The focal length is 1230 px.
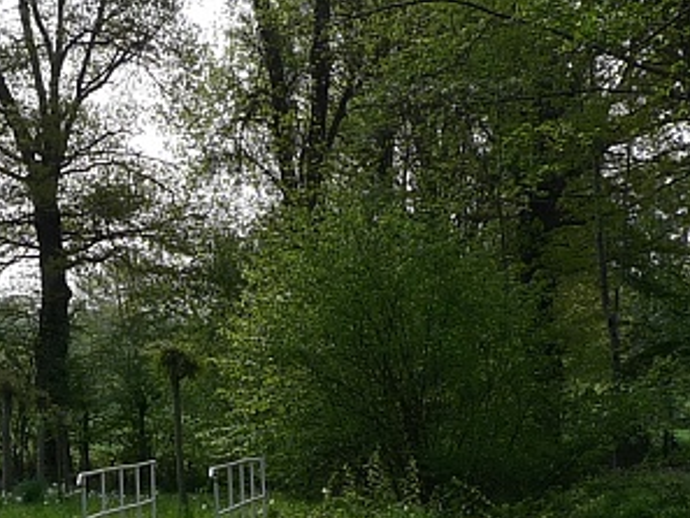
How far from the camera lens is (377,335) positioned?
18.4 meters

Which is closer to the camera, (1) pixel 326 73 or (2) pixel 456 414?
(2) pixel 456 414

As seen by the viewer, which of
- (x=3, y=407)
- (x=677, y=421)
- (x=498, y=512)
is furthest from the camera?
(x=3, y=407)

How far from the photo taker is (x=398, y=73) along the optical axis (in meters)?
21.4

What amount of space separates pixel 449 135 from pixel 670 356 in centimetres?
658

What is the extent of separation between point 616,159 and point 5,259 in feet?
45.9

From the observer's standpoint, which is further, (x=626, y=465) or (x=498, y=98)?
(x=626, y=465)

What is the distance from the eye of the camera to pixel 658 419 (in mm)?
20369

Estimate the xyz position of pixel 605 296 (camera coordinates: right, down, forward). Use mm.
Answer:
(5732, 876, 27995)

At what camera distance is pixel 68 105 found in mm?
26801

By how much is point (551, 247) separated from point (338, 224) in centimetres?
837

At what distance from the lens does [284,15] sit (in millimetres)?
24278

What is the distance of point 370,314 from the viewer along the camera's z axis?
1837cm

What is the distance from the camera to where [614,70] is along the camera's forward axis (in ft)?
79.5

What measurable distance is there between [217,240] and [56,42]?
5630 mm

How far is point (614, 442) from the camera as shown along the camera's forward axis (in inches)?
815

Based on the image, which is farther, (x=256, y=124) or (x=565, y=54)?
(x=256, y=124)

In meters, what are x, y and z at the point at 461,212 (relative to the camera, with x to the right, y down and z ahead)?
(2.23, -0.87, 24.51)

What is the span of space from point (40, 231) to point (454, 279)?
11.8m

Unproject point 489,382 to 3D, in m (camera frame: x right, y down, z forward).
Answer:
(2.18, 1.90, 18.96)

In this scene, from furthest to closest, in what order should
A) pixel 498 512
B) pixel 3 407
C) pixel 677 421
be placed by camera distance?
pixel 3 407, pixel 677 421, pixel 498 512

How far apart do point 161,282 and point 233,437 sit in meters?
6.06

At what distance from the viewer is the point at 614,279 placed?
99.6ft
